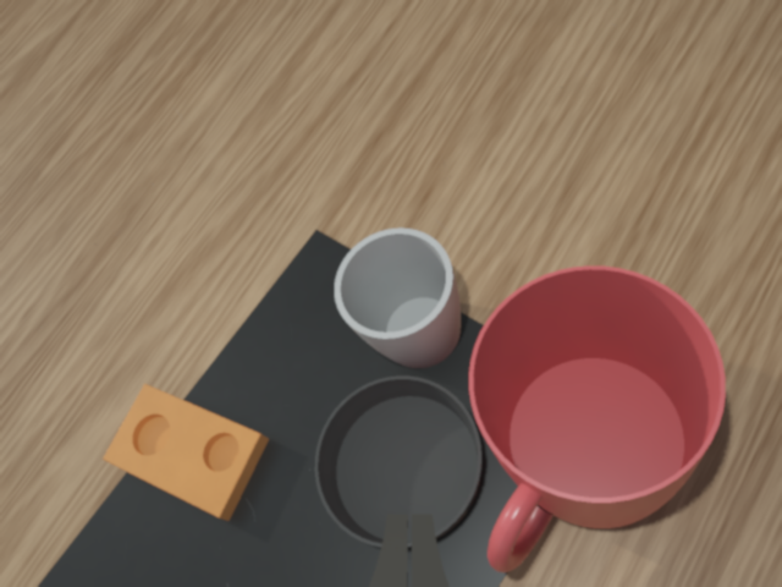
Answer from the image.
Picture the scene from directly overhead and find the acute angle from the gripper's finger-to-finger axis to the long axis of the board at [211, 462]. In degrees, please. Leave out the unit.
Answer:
24
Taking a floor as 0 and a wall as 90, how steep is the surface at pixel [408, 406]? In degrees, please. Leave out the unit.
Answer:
0
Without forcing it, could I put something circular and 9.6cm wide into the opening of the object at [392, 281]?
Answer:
no
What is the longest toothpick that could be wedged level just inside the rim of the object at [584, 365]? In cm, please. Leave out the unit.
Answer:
9.4
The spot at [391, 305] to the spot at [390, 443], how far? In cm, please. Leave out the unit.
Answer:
8.1
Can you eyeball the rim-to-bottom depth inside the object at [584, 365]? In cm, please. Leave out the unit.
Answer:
9.9
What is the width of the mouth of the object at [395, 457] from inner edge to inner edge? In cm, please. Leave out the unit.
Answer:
8.5
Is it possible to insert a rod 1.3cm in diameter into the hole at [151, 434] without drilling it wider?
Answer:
yes
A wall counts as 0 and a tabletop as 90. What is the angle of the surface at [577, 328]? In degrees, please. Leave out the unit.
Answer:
3
